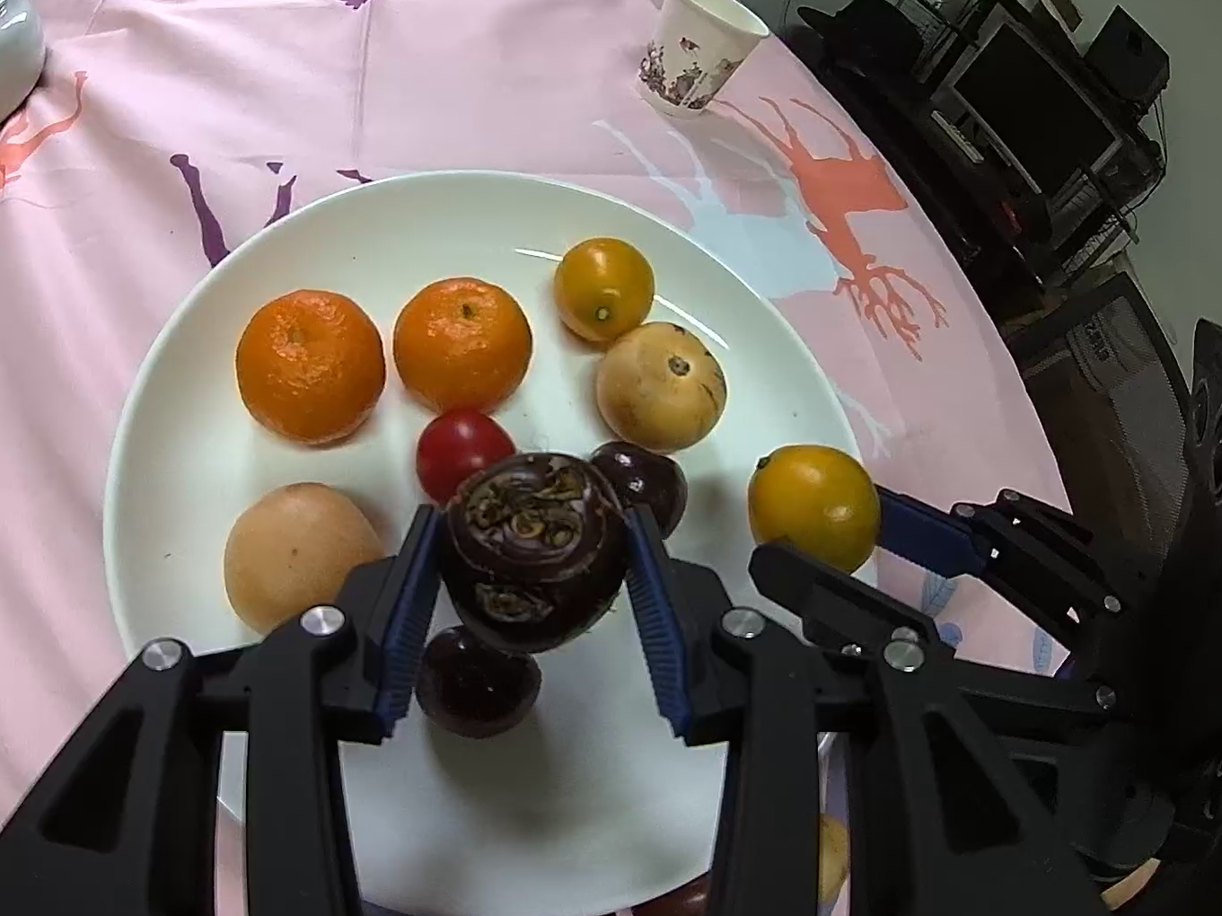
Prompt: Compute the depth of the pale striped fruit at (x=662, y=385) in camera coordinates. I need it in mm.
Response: 177 mm

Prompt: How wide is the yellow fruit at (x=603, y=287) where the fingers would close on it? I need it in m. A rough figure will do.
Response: 0.04 m

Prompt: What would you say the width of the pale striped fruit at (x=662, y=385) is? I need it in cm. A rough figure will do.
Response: 4 cm

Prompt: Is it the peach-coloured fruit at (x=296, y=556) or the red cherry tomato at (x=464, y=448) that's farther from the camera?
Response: the red cherry tomato

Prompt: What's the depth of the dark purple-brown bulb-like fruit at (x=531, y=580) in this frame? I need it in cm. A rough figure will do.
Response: 10 cm

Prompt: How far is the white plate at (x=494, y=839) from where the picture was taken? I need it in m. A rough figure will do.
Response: 0.12 m

